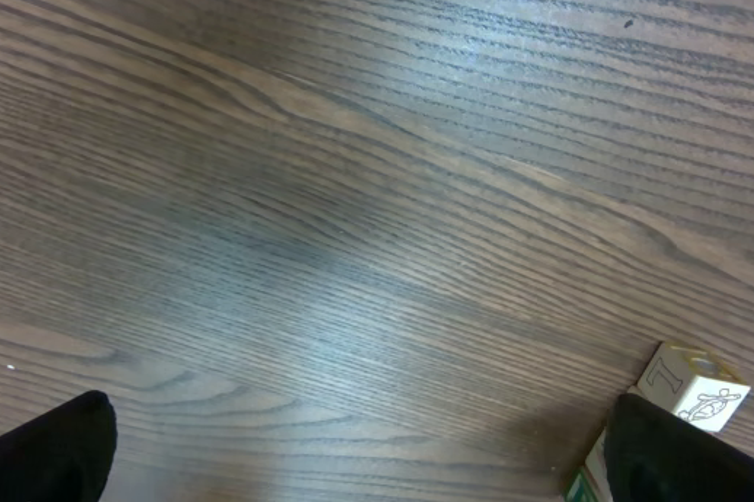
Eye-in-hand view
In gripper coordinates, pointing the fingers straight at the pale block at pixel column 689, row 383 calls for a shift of 0.16m right and 0.09m down.
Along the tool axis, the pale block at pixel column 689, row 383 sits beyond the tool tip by 0.11m.
